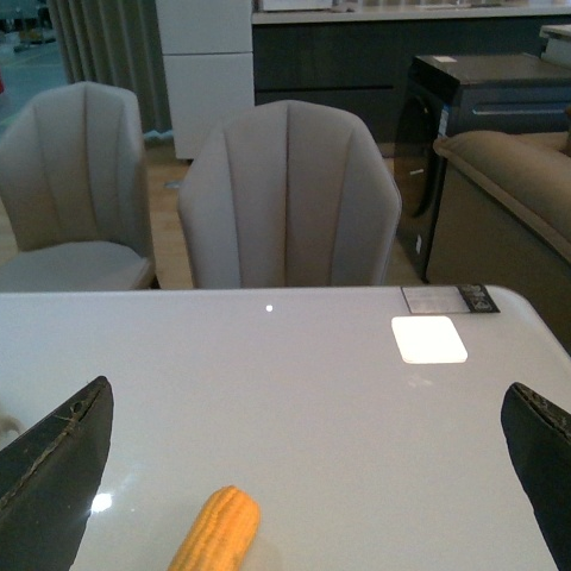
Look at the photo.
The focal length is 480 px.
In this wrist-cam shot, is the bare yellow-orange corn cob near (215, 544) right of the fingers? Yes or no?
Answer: no
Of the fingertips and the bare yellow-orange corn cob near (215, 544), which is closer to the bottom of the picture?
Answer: the bare yellow-orange corn cob near (215, 544)
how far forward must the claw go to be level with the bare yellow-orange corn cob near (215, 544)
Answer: about 14.1 cm
